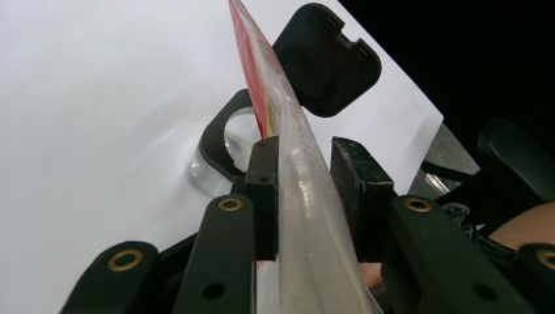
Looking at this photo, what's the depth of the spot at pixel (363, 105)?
399 mm.
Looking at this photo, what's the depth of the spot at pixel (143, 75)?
279 mm.
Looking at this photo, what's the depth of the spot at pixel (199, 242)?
61 mm.
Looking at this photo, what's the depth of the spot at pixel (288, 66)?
214 mm.
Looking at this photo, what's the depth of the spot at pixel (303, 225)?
76 mm.
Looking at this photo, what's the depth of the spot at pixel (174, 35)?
308 mm.
